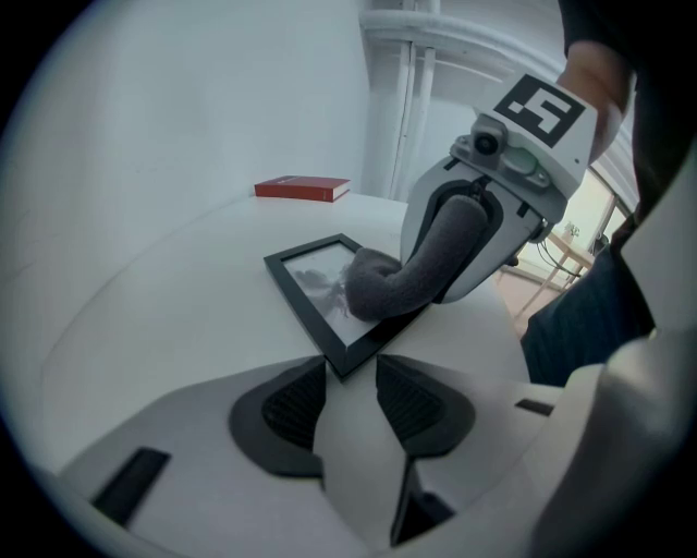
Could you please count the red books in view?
There is one red book in view.
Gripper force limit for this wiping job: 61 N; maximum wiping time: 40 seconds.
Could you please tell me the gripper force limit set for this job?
61 N
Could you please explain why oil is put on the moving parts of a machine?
Oil reduces friction between the moving parts, so they wear less and run more smoothly.
closer to camera: the surface at <467, 311> or the red book at <303, 189>?
surface at <467, 311>
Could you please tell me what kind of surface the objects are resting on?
A white tabletop
what is distance of the surface at <479, 352> to the camera
(Unit: centimeters) A rough figure will do. Digits only.
12
Report the depth value at the surface at <456, 368>. (Unit: centimeters) A rough figure will do. Digits only.
11
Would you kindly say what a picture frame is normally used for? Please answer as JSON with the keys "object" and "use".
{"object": "picture frame", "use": "holding and displaying a photo or artwork"}
From where this photo was taken, how far away is the surface at <309, 190>? (Unit: centimeters) A rough figure will do. Digits only.
39
